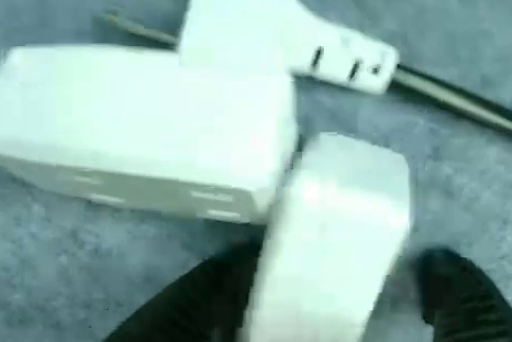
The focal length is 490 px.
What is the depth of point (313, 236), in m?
0.101
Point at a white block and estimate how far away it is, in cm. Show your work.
Location: (329, 225)
Edges: (262, 249), (382, 289)
Span in pixels = sqrt((382 - 262)^2 + (289 - 249)^2) = 126 px
Actual span ≈ 2.7 cm
Depth = focal length * actual span / span in pixels = 490 * 2.7 / 126 = 10.5 cm
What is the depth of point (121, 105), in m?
0.094
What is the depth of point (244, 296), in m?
0.115
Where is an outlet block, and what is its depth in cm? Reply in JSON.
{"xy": [131, 130], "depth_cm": 9.3}
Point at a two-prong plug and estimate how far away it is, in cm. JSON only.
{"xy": [262, 21], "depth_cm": 9.7}
